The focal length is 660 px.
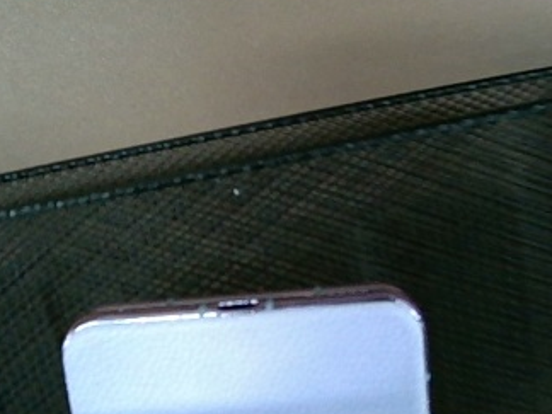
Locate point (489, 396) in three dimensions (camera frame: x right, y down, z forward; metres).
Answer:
(0.085, 0.076, 0.257)

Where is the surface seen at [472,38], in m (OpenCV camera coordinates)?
(0.069, -0.059, 0.228)

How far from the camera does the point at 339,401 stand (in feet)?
0.46

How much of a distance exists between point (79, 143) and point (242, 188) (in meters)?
0.06

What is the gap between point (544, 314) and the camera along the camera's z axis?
24.9 cm

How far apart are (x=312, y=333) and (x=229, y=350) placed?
1.8 centimetres

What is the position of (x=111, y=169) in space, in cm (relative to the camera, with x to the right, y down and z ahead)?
(-5.7, -1.3, 23.5)

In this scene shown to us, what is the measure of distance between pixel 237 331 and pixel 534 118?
0.15 metres

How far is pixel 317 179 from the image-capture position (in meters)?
0.23

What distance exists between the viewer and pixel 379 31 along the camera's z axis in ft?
0.75

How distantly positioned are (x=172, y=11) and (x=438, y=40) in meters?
0.09

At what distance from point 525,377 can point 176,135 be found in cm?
16.4

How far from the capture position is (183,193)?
0.773ft

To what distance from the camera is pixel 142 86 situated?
9.12 inches

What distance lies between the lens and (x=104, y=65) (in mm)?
230

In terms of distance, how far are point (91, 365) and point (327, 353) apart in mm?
50

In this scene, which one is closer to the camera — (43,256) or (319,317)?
(319,317)

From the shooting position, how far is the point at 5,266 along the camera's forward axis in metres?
0.24

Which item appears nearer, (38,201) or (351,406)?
(351,406)

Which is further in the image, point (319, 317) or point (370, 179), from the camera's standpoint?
point (370, 179)

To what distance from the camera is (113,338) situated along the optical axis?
0.14 m
